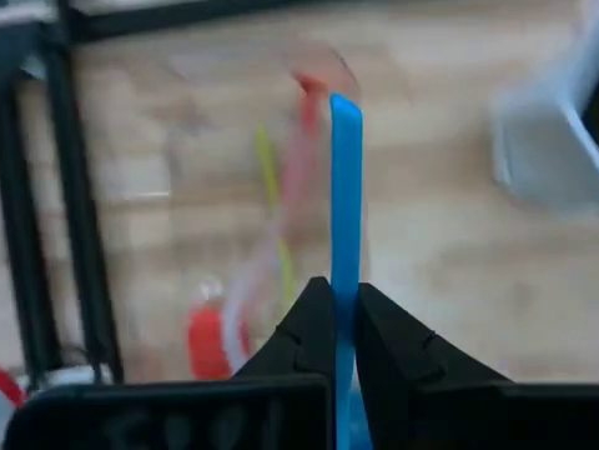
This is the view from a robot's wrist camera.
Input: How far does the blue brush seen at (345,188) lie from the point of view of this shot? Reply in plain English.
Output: The distance from the camera to the blue brush seen at (345,188) is 100 millimeters.
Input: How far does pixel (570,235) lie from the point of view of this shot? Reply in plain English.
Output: The distance from the camera to pixel (570,235) is 349 millimeters.
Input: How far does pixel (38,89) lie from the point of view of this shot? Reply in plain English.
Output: The distance from the camera to pixel (38,89) is 352 millimeters.
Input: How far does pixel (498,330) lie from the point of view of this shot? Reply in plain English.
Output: The distance from the camera to pixel (498,330) is 352 millimeters.
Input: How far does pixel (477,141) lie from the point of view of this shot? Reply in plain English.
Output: The distance from the camera to pixel (477,141) is 351 millimeters.
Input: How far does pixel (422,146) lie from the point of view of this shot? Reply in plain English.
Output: The distance from the camera to pixel (422,146) is 353 millimeters.
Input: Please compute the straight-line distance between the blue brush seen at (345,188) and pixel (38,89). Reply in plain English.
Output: In the real scene, the blue brush seen at (345,188) and pixel (38,89) are separated by 361 millimeters, point to point.
